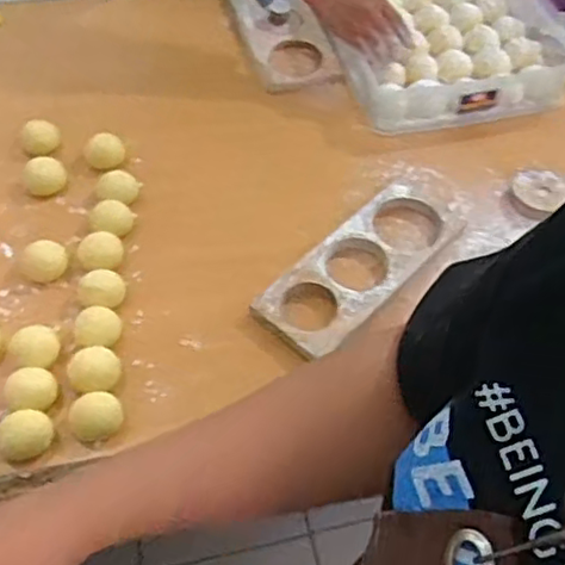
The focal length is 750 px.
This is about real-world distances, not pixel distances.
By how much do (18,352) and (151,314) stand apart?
12.8cm

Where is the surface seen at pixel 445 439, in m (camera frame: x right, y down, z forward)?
(0.058, 0.055, 0.267)

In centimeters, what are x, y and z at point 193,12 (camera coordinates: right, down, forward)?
(-12.0, -36.3, 99.2)

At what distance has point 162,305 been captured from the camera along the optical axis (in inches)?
30.38

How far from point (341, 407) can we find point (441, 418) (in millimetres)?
176

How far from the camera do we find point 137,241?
32.41 inches

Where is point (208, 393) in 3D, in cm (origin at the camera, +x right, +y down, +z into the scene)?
(-7.0, 10.5, 72.5)

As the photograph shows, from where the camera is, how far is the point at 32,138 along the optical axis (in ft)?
2.851

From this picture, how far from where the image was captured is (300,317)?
764mm

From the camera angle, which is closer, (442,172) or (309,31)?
(442,172)

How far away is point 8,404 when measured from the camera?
70.5 centimetres

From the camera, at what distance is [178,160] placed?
88.2cm

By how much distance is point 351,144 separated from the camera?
0.917 m

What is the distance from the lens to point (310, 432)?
0.444 metres

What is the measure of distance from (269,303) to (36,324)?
22.6cm

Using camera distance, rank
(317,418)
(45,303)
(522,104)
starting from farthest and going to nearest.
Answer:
(522,104), (45,303), (317,418)

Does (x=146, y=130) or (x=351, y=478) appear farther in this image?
(x=146, y=130)

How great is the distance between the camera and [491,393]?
0.847ft

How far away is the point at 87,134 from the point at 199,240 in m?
0.186

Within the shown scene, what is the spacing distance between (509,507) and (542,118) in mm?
796

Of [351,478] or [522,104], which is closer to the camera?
[351,478]

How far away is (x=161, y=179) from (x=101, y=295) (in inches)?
6.79

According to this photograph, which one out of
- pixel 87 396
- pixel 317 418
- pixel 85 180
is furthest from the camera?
pixel 85 180
